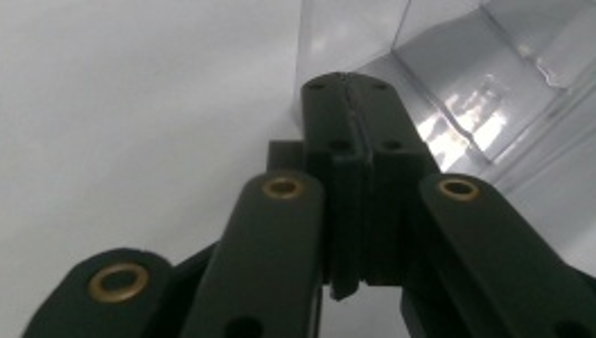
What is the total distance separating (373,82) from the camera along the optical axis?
0.397 ft

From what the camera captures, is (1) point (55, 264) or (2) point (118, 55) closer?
(1) point (55, 264)

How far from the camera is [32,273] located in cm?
12.5

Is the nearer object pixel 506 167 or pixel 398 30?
pixel 506 167

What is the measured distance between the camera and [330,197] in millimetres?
89

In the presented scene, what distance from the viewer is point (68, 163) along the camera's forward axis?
13.9 cm

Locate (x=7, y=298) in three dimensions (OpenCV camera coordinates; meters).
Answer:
(-0.071, 0.032, 0.122)

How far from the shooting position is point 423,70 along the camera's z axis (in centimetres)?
16.7

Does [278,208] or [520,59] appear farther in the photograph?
[520,59]

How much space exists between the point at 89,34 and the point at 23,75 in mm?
24

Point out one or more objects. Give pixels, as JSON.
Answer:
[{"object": "box", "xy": [509, 37]}]

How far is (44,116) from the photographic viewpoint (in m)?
0.145

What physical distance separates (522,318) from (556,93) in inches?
5.18

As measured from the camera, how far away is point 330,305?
127mm

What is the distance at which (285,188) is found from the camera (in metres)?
0.084

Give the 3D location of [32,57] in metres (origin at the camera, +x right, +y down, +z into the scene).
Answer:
(-0.083, -0.035, 0.154)

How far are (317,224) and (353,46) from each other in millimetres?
109

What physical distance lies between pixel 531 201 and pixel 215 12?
11.8cm
